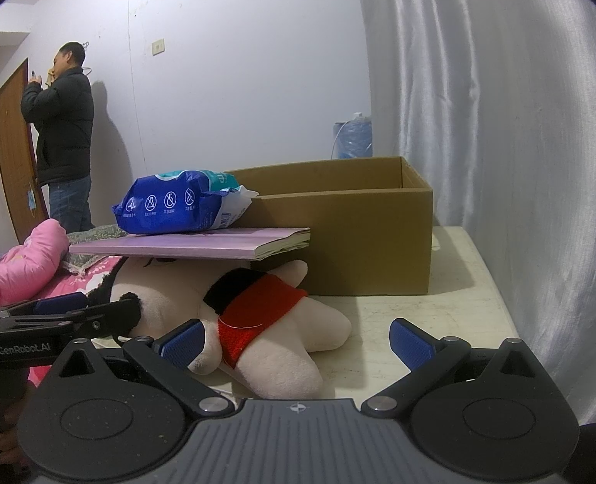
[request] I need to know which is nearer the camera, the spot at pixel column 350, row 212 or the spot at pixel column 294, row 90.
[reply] The spot at pixel column 350, row 212
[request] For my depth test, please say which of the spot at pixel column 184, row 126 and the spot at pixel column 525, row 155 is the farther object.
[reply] The spot at pixel column 184, row 126
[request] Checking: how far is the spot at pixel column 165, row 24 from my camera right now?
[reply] 1121 millimeters
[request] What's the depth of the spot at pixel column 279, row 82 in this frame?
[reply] 1199 millimeters
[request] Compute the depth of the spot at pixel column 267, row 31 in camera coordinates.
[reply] 1110 millimeters
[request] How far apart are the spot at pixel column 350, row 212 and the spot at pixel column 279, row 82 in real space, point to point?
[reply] 1193 millimeters
